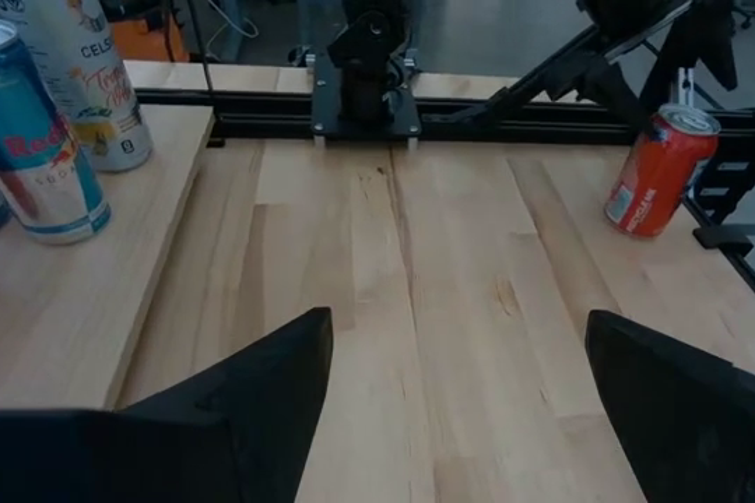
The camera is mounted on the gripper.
the lid at column 687, row 119 lateral displacement (meters)	0.216 right
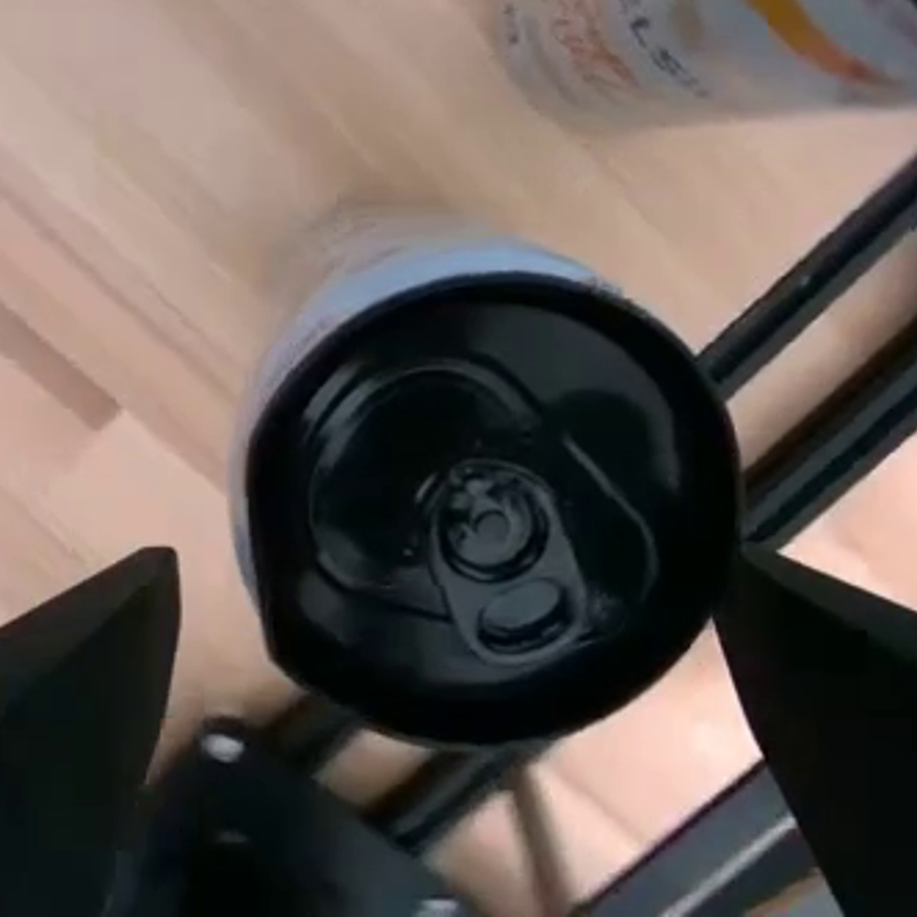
the black-topped can at column 520, row 446 lateral displacement (meters)	0.007 right
